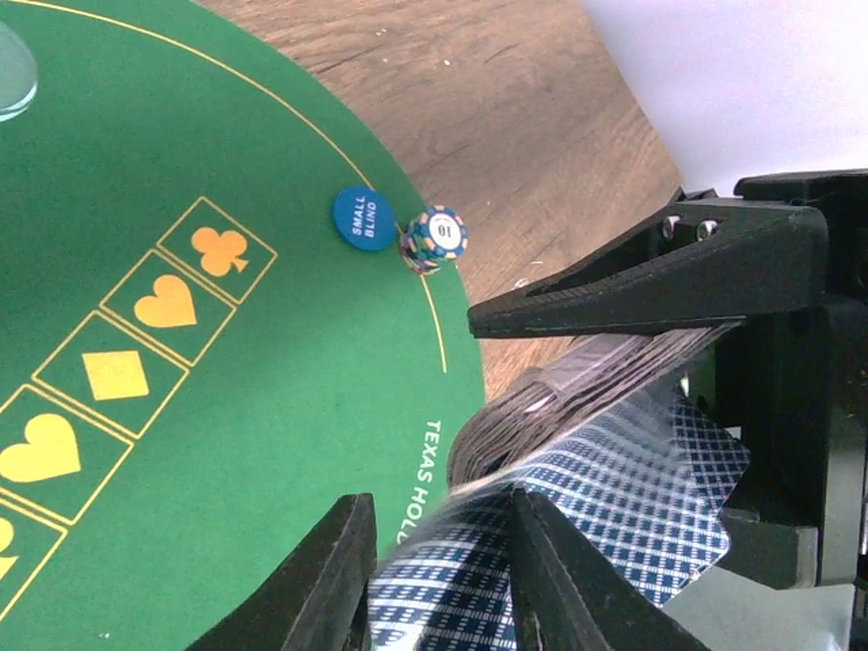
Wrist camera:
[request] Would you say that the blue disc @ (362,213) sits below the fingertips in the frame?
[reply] No.
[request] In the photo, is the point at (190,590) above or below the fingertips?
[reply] In the photo, the point at (190,590) is below the fingertips.
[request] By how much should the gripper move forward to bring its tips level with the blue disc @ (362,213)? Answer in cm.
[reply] About 30.5 cm, forward only.
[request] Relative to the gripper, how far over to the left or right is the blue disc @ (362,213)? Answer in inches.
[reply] About 2.2 in to the left, I think.
